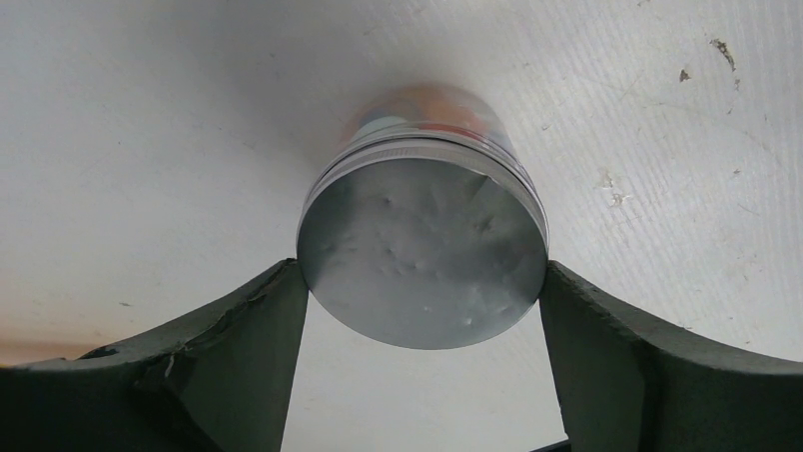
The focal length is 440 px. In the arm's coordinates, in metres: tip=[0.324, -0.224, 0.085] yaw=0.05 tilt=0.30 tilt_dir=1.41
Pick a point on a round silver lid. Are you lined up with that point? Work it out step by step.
Round silver lid: pixel (421, 244)
Spot straight below the gripper: (424, 270)
Offset right in the image ≈ -0.001 m
Offset up in the image ≈ 0.017 m
Image right, in the arm's axes = (cos(yaw), sin(yaw)) = (cos(0.05), sin(0.05)) = (0.999, 0.050)
Image up, in the arm's axes = (-sin(yaw), cos(yaw)) = (-0.050, 0.999)
Move = offset right * image right + offset up * image up = -0.001 * (0.999, 0.050) + 0.017 * (-0.050, 0.999) = (-0.002, 0.017) m
Target = tip + move = (0.324, -0.224) + (-0.002, 0.017) = (0.322, -0.207) m
Distance to move = sqrt((-0.002)^2 + 0.017^2) = 0.017 m
Lined up (within 0.02 m)? 0.017 < 0.02, so yes
